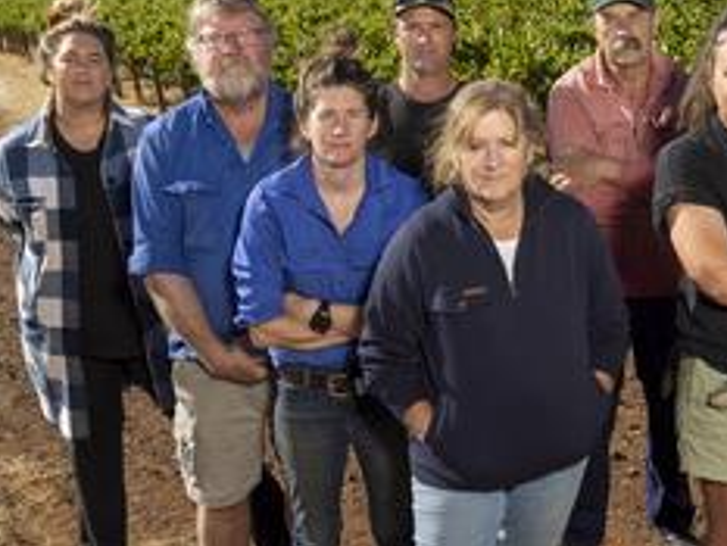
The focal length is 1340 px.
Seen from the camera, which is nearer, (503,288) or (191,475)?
(503,288)

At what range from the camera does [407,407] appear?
3805mm

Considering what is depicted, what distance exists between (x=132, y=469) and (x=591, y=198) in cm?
315

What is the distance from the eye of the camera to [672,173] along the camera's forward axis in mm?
3847

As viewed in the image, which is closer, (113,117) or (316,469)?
(316,469)

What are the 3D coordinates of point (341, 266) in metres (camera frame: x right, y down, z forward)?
(-0.06, -0.02, 4.11)

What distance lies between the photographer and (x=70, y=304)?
5.34 meters

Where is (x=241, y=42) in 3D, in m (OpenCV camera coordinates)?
(-0.40, -0.76, 4.47)

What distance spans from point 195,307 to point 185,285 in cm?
8

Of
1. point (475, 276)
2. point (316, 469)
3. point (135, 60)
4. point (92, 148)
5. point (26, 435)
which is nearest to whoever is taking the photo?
point (475, 276)

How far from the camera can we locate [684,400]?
4058 millimetres

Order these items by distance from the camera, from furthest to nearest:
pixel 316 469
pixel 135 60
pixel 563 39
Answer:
pixel 135 60, pixel 563 39, pixel 316 469

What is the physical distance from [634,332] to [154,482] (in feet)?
9.00

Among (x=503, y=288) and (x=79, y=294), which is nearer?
(x=503, y=288)

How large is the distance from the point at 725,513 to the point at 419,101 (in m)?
1.97

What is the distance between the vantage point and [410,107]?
5080 mm

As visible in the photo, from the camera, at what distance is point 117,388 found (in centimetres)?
558

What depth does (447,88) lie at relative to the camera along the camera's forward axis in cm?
521

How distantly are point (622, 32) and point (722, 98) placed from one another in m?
0.99

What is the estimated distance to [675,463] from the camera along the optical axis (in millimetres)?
5452

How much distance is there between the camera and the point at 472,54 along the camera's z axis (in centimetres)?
2014

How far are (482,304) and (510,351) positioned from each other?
16 cm

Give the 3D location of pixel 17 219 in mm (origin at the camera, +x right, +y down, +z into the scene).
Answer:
(-1292, -210, 5310)
